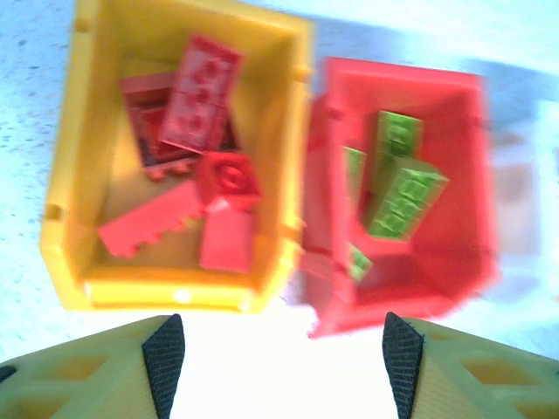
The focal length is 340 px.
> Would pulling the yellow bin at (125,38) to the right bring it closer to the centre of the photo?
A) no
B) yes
B
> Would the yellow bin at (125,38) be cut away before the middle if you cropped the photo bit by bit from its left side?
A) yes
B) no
A
